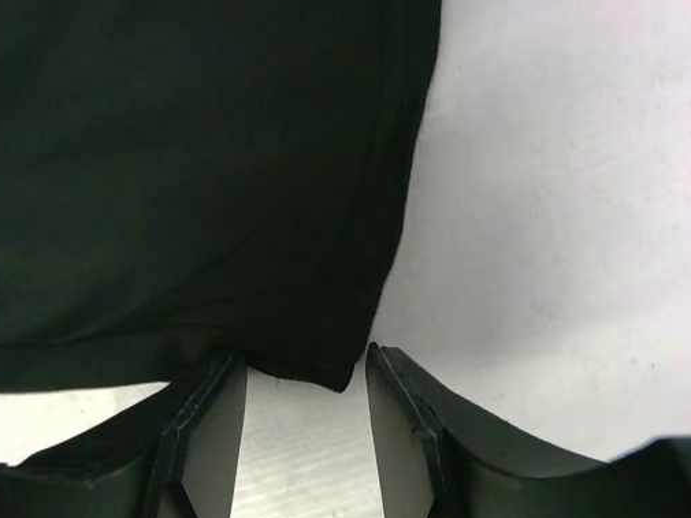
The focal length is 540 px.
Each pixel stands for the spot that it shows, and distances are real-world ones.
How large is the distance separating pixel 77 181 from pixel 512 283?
0.383 ft

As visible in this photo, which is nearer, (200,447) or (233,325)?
(200,447)

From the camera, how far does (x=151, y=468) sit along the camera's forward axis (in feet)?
0.21

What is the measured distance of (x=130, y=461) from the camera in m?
0.06

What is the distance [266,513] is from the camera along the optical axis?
0.17 meters

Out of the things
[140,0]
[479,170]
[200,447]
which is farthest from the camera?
[479,170]

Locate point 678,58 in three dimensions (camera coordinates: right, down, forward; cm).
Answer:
(7.9, -4.8, 13.6)

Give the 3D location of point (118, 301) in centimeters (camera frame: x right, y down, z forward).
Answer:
(-6.0, 1.1, 13.9)

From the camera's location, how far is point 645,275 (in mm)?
156

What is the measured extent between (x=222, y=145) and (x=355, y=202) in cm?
3.5

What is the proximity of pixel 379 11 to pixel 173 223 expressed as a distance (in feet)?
0.23

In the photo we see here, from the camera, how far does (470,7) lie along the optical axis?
126 mm

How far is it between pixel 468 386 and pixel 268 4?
0.12 metres

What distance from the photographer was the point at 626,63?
0.14 metres

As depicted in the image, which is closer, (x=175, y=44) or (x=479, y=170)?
(x=175, y=44)

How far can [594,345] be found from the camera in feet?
0.53

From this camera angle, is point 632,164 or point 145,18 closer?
point 145,18

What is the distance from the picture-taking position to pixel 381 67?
0.13 meters

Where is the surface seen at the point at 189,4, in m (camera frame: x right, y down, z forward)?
(-0.034, -0.055, 0.117)

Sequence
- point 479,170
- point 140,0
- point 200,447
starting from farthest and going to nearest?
point 479,170
point 140,0
point 200,447

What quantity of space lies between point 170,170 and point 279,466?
0.10 meters

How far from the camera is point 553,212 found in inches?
5.74

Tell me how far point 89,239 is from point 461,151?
96 millimetres
